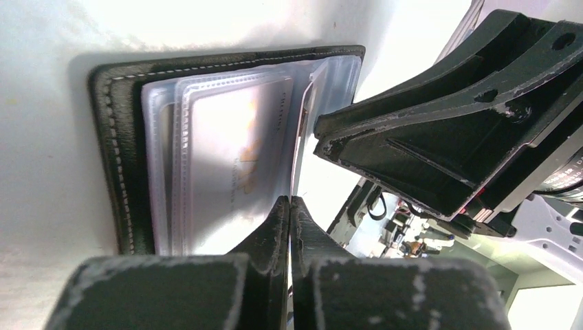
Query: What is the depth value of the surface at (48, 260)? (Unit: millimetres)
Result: It's roughly 86 millimetres from the lens.
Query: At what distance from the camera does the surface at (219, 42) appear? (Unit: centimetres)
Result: It's 10 centimetres away.
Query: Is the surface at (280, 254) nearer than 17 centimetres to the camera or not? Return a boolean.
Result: True
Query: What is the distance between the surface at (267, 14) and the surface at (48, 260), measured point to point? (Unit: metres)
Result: The distance is about 0.11 metres.
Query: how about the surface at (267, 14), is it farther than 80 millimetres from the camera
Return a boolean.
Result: True
